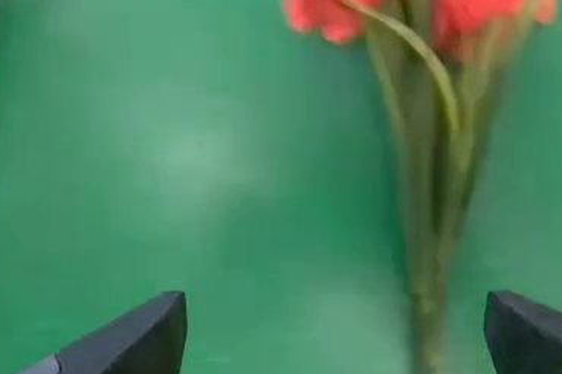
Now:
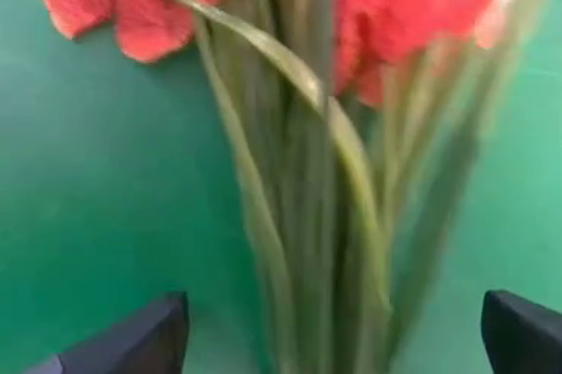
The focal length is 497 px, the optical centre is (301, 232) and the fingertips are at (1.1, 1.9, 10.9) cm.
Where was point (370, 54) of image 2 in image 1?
[455, 31]
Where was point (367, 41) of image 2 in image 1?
[453, 24]
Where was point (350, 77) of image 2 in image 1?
[444, 45]
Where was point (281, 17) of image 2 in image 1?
[408, 14]
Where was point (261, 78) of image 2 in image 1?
[403, 52]
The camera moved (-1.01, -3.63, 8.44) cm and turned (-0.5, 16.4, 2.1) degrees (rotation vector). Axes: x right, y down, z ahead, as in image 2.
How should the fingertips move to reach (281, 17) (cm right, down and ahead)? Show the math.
In image 1: (408, 14)
Lens distortion: small, but the parallax is too slight for a reliable depth
Estimated depth ≈ 9.9 cm
Right of the camera = (x − centre x) × depth / focal length = (281 − 301) × 9.9 / 497 = -0.4 cm
Down from the camera = (y − centre y) × depth / focal length = (17 − 232) × 9.9 / 497 = -4.3 cm
From the fingertips = (right, down, depth) − fingertips = (-0.4, -4.3, 9.9) − (1.1, 1.9, 10.9) = (-1.5, -6.2, -1.0) cm
Between the fingers? no
